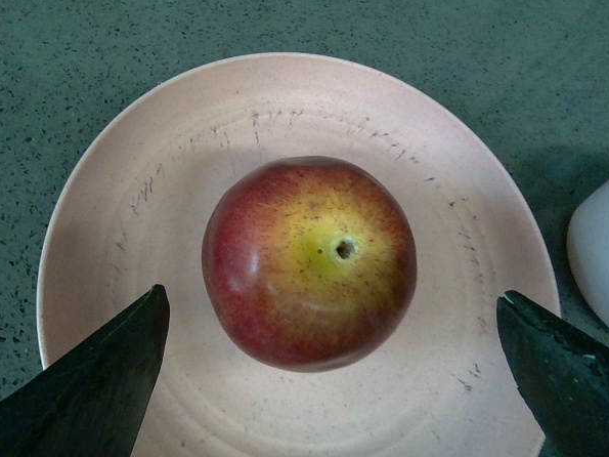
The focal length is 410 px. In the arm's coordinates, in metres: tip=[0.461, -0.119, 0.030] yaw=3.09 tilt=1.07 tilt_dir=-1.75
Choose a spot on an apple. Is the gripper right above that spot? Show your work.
Apple: pixel (309, 269)
Spot straight below the gripper: (306, 323)
Error right in the picture ≈ -0.001 m
Error up in the picture ≈ 0.015 m
Picture right, in the arm's axes = (cos(yaw), sin(yaw)) = (cos(3.09), sin(3.09)) = (-0.999, 0.052)
Picture up, in the arm's axes = (-sin(yaw), cos(yaw)) = (-0.052, -0.999)
Move = error right * picture right + error up * picture up = -0.001 * (-0.999, 0.052) + 0.015 * (-0.052, -0.999) = (0.000, -0.015) m
Goal = tip + move = (0.461, -0.119) + (0.000, -0.015) = (0.461, -0.134) m
Distance to move = sqrt(0.000^2 + (-0.015)^2) = 0.015 m
Lined up (within 0.02 m)? 0.015 < 0.02, so yes
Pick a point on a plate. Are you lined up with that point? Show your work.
Plate: pixel (434, 392)
Spot straight below the gripper: (306, 323)
Error right in the picture ≈ 0.078 m
Error up in the picture ≈ -0.007 m
Picture right, in the arm's axes = (cos(yaw), sin(yaw)) = (cos(3.09), sin(3.09)) = (-0.999, 0.052)
Picture up, in the arm's axes = (-sin(yaw), cos(yaw)) = (-0.052, -0.999)
Move = error right * picture right + error up * picture up = 0.078 * (-0.999, 0.052) + (-0.007) * (-0.052, -0.999) = (-0.078, 0.011) m
Goal = tip + move = (0.461, -0.119) + (-0.078, 0.011) = (0.383, -0.108) m
Distance to move = sqrt((-0.078)^2 + 0.011^2) = 0.079 m
Lined up (within 0.02 m)? 0.079 >= 0.02, so no
